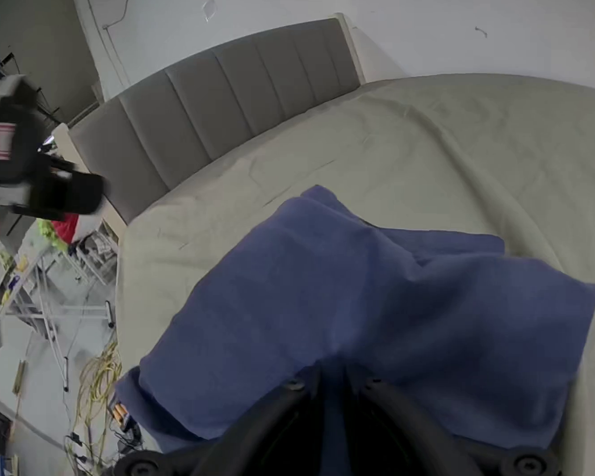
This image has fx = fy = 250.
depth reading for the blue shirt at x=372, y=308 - 10.9 centimetres
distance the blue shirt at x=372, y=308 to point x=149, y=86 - 81.9 centimetres
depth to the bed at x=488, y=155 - 21.3 centimetres
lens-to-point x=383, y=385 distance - 7.5 centimetres
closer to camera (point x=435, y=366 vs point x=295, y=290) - point x=435, y=366
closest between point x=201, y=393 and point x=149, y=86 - point x=201, y=393
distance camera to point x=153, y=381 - 10.7 centimetres
